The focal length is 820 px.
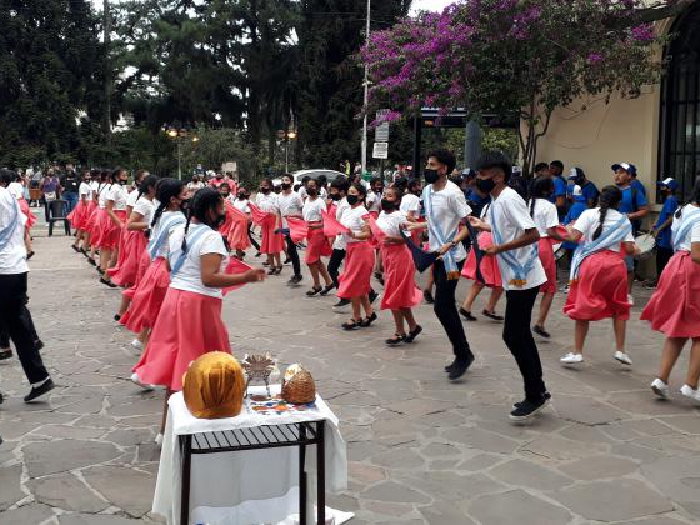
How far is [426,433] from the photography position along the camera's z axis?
5.71 meters

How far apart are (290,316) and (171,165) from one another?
1523 inches

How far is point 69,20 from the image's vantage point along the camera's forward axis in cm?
3881

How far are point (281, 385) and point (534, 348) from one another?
2621 mm

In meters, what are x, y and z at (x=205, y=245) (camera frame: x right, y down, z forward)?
(-0.81, -0.10, 4.59)

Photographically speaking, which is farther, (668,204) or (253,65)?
(253,65)

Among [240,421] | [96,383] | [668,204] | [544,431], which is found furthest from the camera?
[668,204]

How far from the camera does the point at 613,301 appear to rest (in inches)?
299

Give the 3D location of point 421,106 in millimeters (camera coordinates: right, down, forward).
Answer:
(1229, -2678, 14285)

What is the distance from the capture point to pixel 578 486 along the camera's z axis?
190 inches

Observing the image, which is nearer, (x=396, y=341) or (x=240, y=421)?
(x=240, y=421)

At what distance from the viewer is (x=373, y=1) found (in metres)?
39.3

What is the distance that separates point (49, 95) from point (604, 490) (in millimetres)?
36966

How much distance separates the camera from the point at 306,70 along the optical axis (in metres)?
40.5

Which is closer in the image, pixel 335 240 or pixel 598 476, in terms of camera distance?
pixel 598 476

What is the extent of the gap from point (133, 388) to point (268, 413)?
340cm

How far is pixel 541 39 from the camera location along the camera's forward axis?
12.2 m

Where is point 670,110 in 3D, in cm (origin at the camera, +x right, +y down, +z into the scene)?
(489, -233, 1298)

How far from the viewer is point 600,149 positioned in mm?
14101

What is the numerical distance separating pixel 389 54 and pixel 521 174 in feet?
10.6

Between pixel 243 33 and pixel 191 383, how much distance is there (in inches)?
1731

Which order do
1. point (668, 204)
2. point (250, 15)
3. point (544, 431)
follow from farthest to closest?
point (250, 15) → point (668, 204) → point (544, 431)

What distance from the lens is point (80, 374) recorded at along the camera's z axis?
7155 millimetres
